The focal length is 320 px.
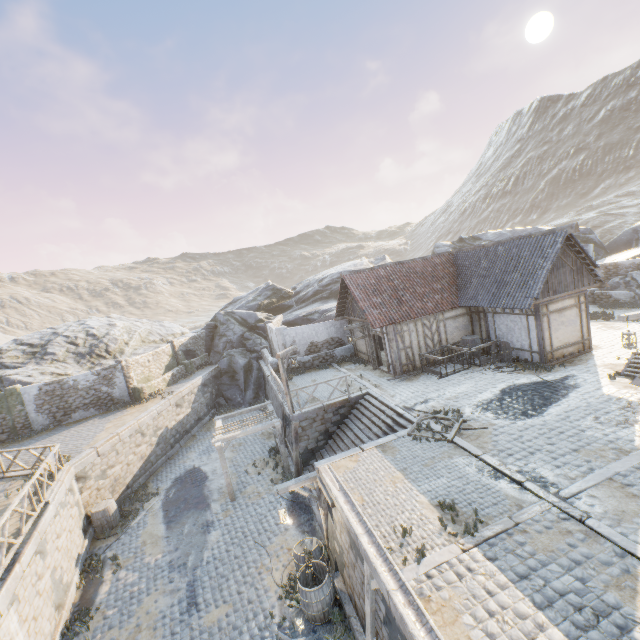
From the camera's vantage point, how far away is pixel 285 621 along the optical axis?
9086 mm

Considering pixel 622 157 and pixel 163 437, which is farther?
pixel 622 157

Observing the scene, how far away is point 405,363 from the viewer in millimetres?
17266

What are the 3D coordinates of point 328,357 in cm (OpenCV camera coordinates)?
(59, 261, 2230)

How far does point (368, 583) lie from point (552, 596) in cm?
366

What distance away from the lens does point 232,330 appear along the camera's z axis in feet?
99.2

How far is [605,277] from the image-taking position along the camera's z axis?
77.0 feet

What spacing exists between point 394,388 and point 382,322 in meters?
3.39

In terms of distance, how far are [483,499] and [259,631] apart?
729 cm

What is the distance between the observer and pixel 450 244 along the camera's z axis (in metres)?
36.2

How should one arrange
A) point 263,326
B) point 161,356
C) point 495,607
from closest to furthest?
point 495,607 → point 161,356 → point 263,326

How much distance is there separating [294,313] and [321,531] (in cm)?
2361

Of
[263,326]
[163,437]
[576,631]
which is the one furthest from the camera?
[263,326]

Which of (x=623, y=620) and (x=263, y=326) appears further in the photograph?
(x=263, y=326)

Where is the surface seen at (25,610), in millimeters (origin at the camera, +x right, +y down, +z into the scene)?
(-8103, 7993, 8805)

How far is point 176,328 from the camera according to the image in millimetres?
37656

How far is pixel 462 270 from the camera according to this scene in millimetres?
19141

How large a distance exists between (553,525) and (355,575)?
16.3 feet

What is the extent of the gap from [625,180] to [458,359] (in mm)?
83265

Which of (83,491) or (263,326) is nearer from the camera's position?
(83,491)

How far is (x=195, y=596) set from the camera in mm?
10492

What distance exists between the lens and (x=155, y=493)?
1661 cm

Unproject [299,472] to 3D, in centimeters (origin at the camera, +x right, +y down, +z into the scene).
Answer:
(-99, 735, 1543)
